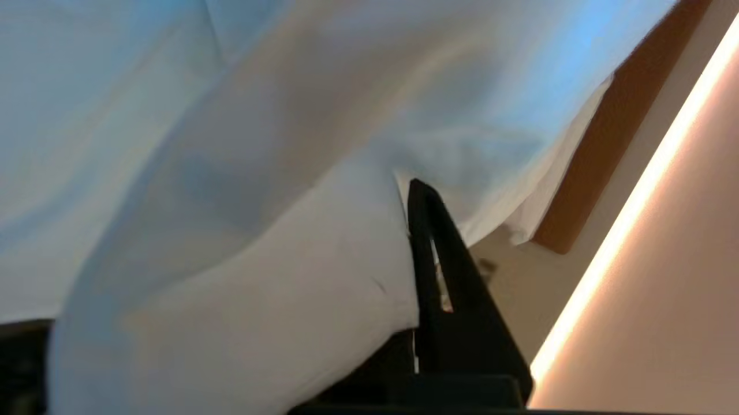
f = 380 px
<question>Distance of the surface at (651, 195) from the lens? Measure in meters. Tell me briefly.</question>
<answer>The range from the camera to the surface at (651, 195) is 1.42m.</answer>
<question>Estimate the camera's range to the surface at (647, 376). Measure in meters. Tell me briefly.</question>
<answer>The camera is separated from the surface at (647, 376) by 1.44m.</answer>
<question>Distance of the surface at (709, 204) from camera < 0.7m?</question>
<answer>No</answer>
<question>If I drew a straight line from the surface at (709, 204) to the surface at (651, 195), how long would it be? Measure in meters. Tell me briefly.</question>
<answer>Taking depth into account, the surface at (709, 204) and the surface at (651, 195) are 0.18m apart.</answer>
